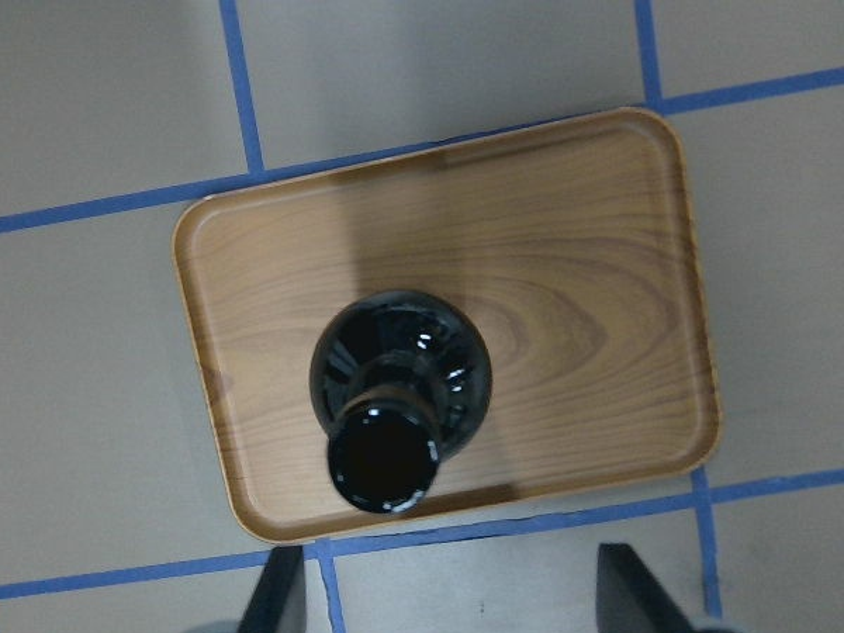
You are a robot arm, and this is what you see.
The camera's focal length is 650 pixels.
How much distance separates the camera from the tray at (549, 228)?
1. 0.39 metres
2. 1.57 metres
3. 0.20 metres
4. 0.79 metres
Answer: 1. 0.39 metres
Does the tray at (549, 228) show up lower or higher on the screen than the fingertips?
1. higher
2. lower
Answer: 1. higher
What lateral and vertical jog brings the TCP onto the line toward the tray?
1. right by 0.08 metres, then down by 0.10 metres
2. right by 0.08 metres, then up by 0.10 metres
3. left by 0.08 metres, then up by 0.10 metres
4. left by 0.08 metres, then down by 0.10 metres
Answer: 2. right by 0.08 metres, then up by 0.10 metres
